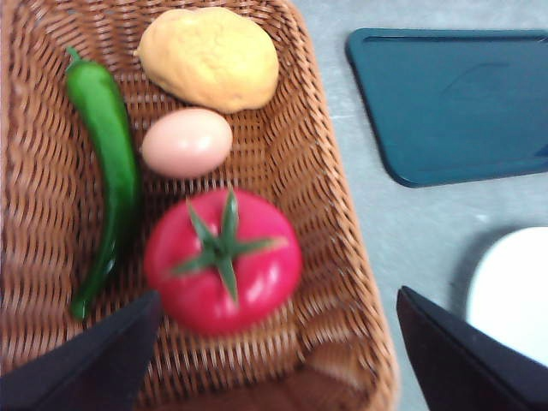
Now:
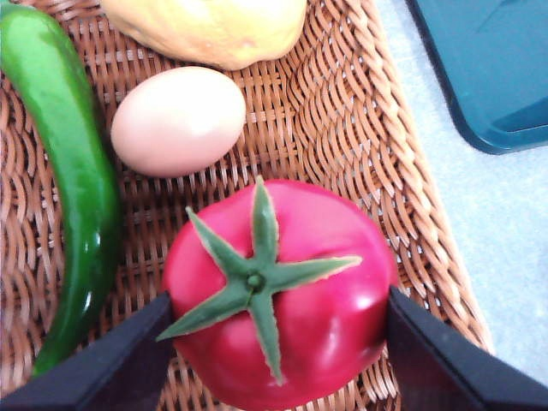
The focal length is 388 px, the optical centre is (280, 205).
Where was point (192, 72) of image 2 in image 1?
[198, 112]
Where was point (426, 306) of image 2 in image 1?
[340, 272]
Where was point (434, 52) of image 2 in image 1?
[371, 113]
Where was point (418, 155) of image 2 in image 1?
[340, 175]
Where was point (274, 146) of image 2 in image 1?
[251, 168]
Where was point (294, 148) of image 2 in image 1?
[265, 170]
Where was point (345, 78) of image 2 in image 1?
[300, 125]
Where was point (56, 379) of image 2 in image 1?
on the gripper
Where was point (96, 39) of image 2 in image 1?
[132, 85]
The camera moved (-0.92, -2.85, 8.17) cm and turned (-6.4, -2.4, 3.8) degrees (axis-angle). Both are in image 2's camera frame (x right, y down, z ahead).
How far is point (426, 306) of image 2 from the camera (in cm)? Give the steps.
In image 1: (340, 272)
Lens distortion: small
Corrected for the turn = (340, 272) rotated by (6.4, 2.4, -3.8) degrees = (359, 224)
Shift in y = 224 - 306 = -82 px
Pixels from centre = 224 - 205 = 19 px
Depth = (focal length * move down - pixels from centre * move ahead) / shift = (388 * (-2.85) - 19 * 8.17) / (-82) = (-1105.8 - 155.23) / (-82) = -1261.03 / (-82) = 15.4 cm
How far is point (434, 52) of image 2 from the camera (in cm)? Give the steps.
In image 1: (371, 113)
Lens distortion: small
Corrected for the turn = (371, 113) rotated by (6.4, 2.4, -3.8) degrees = (384, 58)
Shift in x = 384 - 434 = -50 px
Pixels from centre = 384 - 280 = 104 px
Depth = (focal length * move right - pixels from centre * move ahead) / shift = (388 * (-0.92) - 104 * 8.17) / (-50) = (-356.96 - 849.68) / (-50) = -1206.64 / (-50) = 24.1 cm
